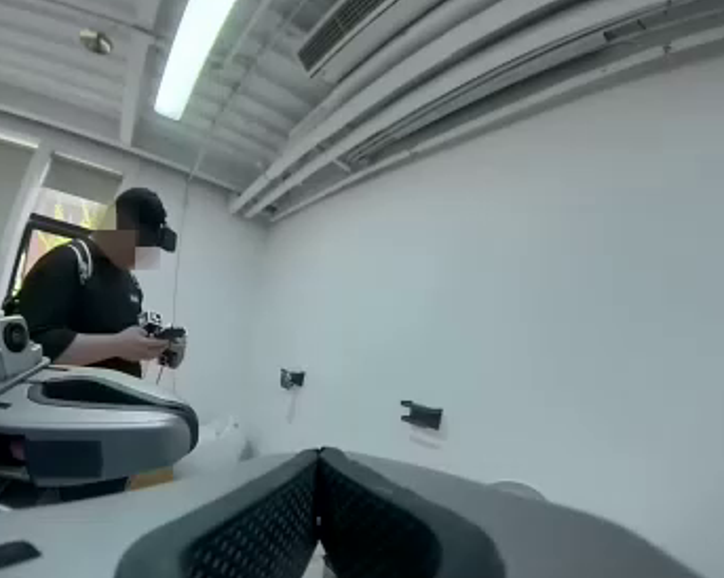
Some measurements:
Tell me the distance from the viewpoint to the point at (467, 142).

155.4 centimeters

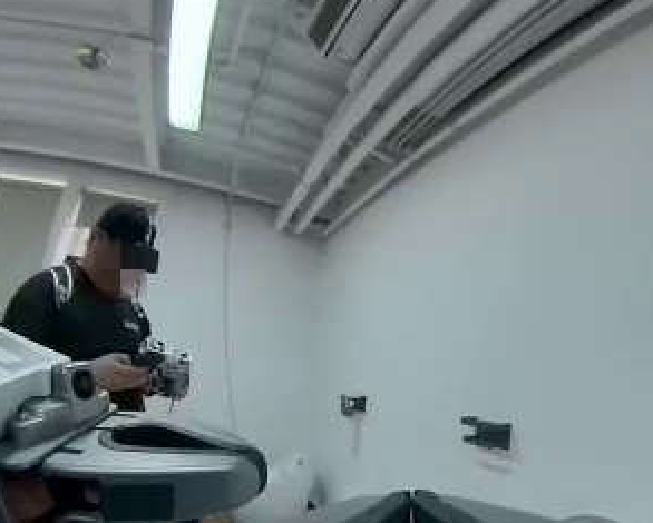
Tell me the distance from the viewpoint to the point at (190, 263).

283.5 centimeters

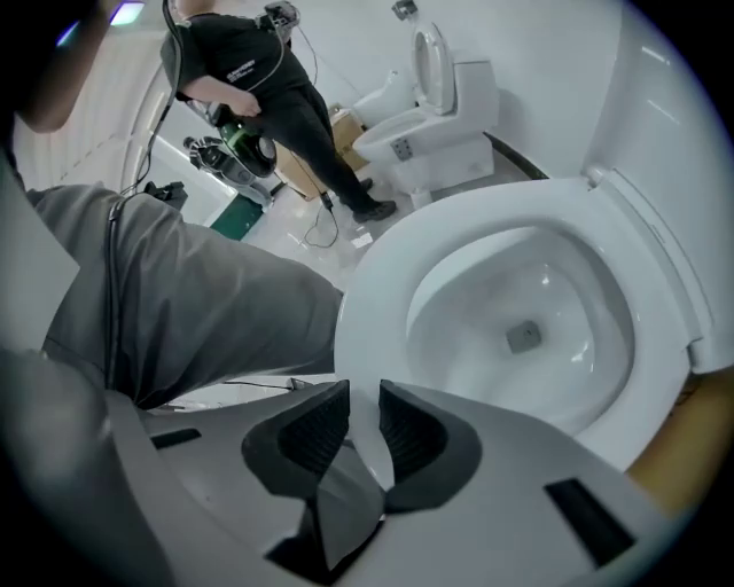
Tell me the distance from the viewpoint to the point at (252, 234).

211.5 centimeters

